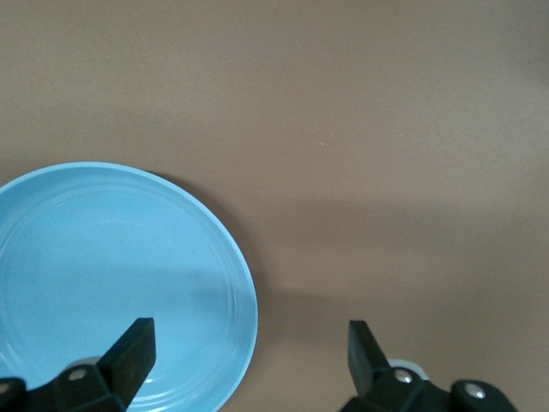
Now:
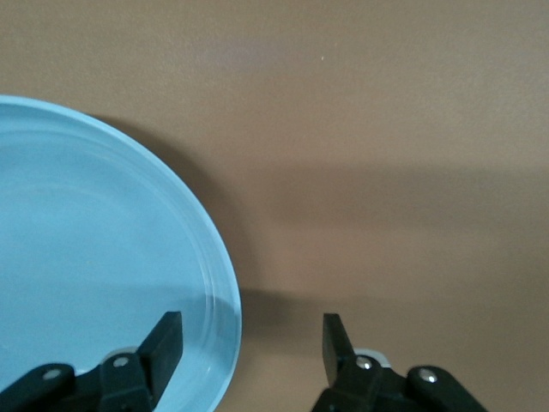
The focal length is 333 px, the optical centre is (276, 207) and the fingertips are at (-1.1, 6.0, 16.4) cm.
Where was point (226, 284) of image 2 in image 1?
[244, 283]
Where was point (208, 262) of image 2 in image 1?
[231, 266]
